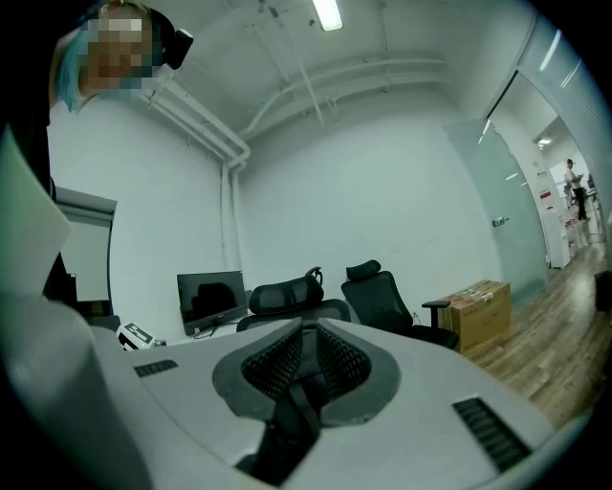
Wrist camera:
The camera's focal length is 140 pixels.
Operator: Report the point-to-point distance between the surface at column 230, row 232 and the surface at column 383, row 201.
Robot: Somewhere around 1.85 metres.
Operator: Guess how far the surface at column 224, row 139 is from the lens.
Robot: Maybe 1.55 metres.
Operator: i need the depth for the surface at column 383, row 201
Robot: Maybe 1.47 metres.
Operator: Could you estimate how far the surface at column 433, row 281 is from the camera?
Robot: 1.22 metres, roughly.
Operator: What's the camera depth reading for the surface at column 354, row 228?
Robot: Looks like 1.54 metres.
